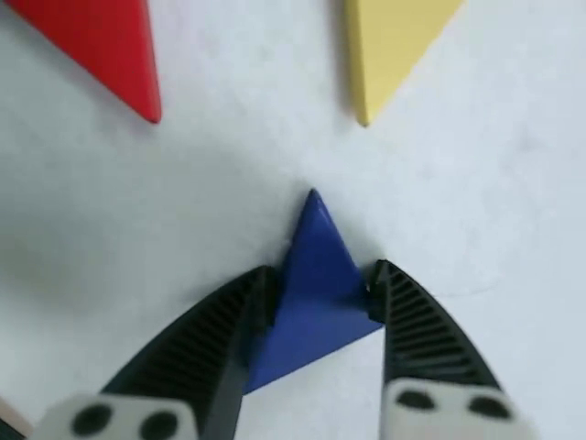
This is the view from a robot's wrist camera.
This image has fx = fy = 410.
Question: Find the depth of the blue triangle located at (x=316, y=276).
Answer: 4.9 inches

Question: Checking: how far is the point at (x=415, y=192) from my camera right now?
Answer: 4.9 inches

Question: At what distance from the camera does the point at (x=527, y=346) appear?
Answer: 6.1 inches

Question: So how far away from us is the point at (x=539, y=233) in this picture?
Answer: 5.3 inches

Question: Please tell me the depth of the point at (x=194, y=170) as seen from the camera.
Answer: 4.4 inches

Question: Check whether the distance from the camera to the point at (x=58, y=189) is below 6 inches.
Answer: yes

Question: What is the depth value of the point at (x=200, y=157)?
Answer: 4.3 inches

Question: Need depth of the point at (x=38, y=102) from the camera.
Answer: 3.9 inches

